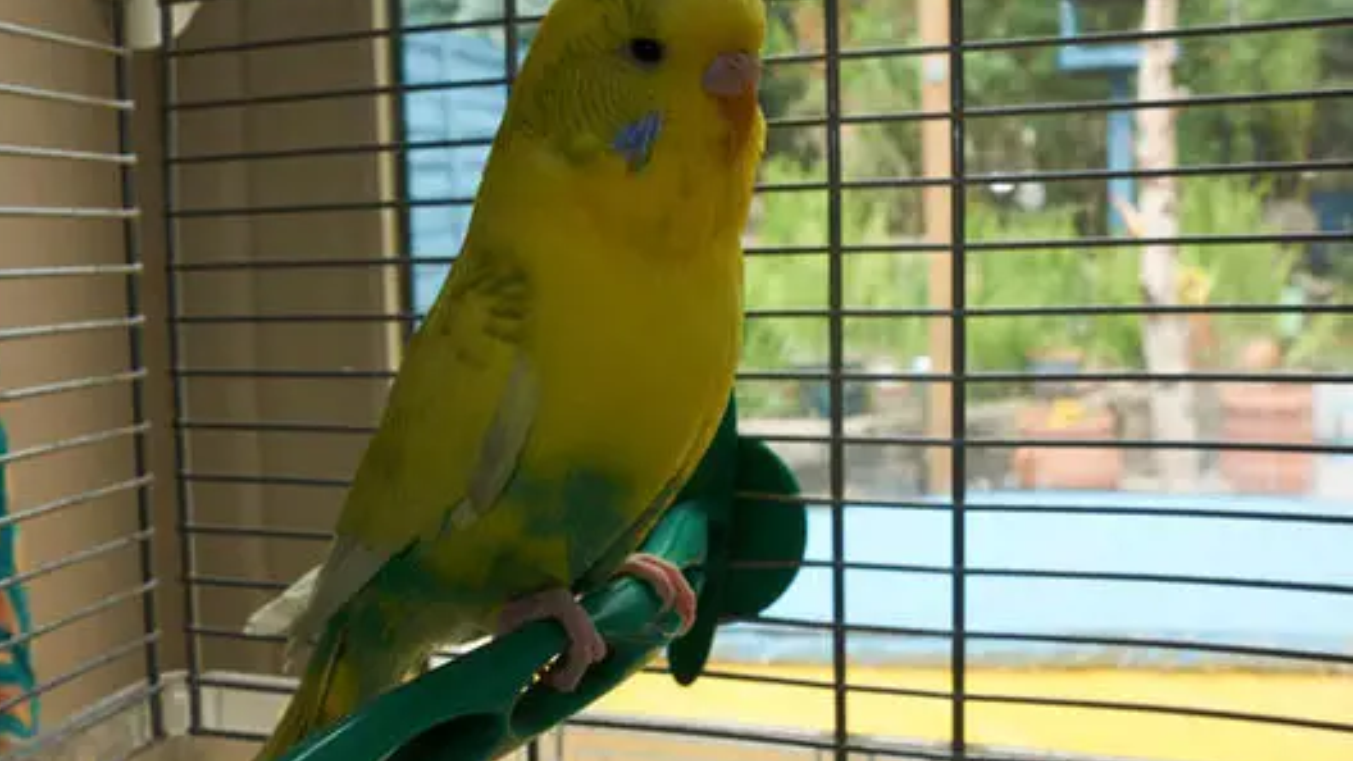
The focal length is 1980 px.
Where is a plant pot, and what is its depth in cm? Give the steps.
Position in the image: (1267, 429)
Opposite edges: (1264, 385), (1269, 493)
Span in pixels = √((1269 − 1264)² + (493 − 385)²) = 108 px
Physical span ≈ 26.0 cm
Distance from the camera = focal length × physical span / span in pixels = 1980 × 26.0 / 108 = 476.7 cm
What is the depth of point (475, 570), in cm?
362.3
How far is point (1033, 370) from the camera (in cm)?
493.1
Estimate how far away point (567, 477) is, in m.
3.485
